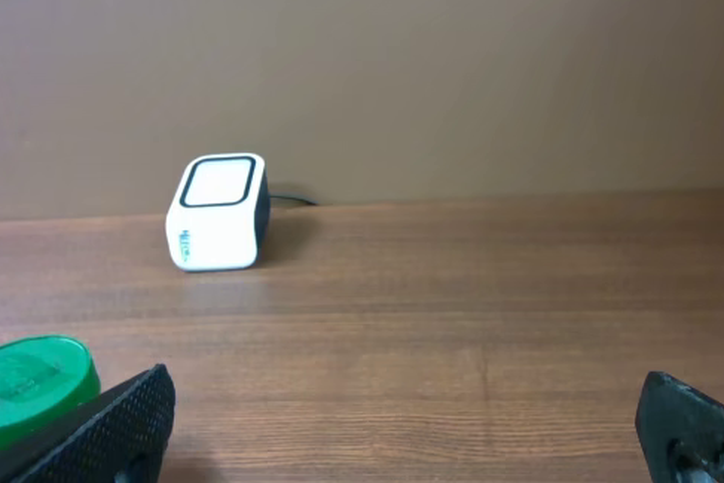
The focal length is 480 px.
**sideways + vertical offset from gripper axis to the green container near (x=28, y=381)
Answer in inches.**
Left 7.7 inches / down 4.3 inches.

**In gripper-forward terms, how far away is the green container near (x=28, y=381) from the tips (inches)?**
4.6 inches.

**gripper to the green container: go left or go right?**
Left.

